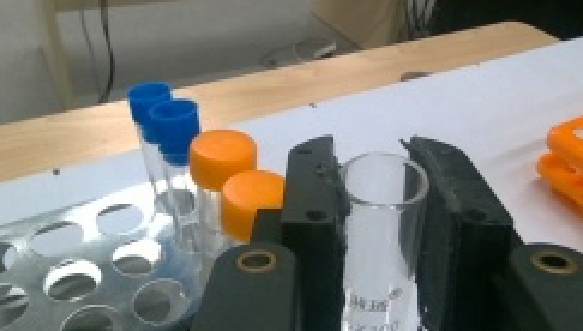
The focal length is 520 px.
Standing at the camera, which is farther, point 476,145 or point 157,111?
point 476,145

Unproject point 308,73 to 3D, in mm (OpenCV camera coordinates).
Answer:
(18, -92, 524)

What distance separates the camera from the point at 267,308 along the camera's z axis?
0.210 ft

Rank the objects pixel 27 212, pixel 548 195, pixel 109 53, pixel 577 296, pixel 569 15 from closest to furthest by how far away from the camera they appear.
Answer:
1. pixel 577 296
2. pixel 27 212
3. pixel 548 195
4. pixel 569 15
5. pixel 109 53

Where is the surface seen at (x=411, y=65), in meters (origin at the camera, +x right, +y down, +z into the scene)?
(0.129, -0.106, 0.553)

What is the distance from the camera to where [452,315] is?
3.22 inches

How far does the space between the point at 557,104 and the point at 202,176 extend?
41.2 cm

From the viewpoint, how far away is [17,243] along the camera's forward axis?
0.197 m

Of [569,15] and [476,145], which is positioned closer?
[476,145]

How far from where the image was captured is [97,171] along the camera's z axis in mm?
349

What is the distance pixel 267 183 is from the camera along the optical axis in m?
0.148

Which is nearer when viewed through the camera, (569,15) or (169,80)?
(569,15)

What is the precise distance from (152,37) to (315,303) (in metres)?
2.165

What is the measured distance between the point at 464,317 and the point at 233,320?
40 mm

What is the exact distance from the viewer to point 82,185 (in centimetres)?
33.6

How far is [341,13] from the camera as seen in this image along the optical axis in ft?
7.279

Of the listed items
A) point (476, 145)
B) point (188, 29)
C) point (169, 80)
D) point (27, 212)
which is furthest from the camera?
point (188, 29)

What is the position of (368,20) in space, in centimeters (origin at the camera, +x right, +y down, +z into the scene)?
(30.5, -57.2, 205.2)

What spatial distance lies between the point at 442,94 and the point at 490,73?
76 mm

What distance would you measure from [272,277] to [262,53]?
2.035 m

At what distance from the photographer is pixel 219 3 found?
2455 millimetres

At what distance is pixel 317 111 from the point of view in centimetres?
42.7
